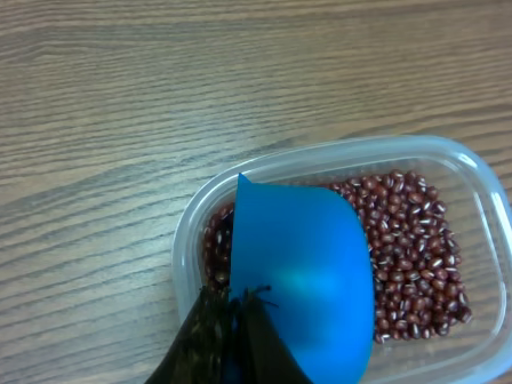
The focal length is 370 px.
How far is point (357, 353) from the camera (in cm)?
11.4
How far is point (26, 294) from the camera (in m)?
0.217
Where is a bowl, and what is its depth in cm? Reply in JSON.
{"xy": [464, 357], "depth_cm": 17.1}
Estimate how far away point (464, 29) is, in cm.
27.5
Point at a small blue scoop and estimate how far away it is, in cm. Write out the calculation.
Position in the image: (300, 241)
Endpoints: (231, 279), (372, 279)
Span in the image = 372 - 231 = 141 px
Real span: about 4.6 cm
Depth = focal length * real span / span in the image = 370 * 4.6 / 141 = 12.1 cm
